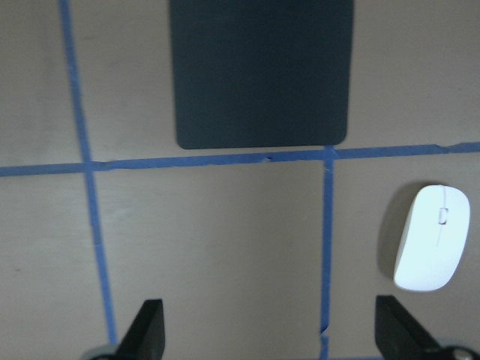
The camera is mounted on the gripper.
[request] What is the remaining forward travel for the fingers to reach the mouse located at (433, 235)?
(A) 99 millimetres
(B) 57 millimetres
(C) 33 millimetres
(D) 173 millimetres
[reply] D
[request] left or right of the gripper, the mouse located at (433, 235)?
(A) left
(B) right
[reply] B
